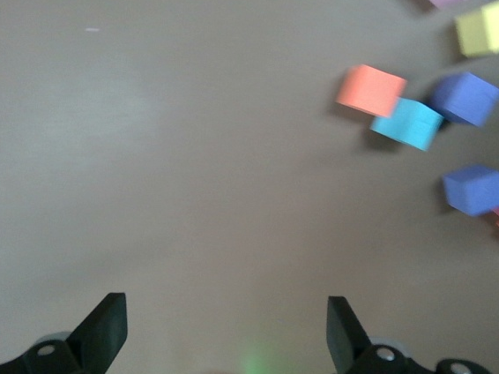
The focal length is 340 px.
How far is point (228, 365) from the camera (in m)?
0.695
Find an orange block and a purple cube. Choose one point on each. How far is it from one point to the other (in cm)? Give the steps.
Orange block: at (370, 90), depth: about 50.0 cm
Purple cube: at (464, 99), depth: about 50.4 cm
Offset across the image: about 14.2 cm
Depth offset = 50.4 - 50.0 = 0.4 cm
Total distance = sqrt(offset across the image^2 + depth offset^2) = sqrt(14.2^2 + 0.4^2) = 14.2 cm
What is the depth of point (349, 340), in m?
0.117
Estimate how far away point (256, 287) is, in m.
0.649
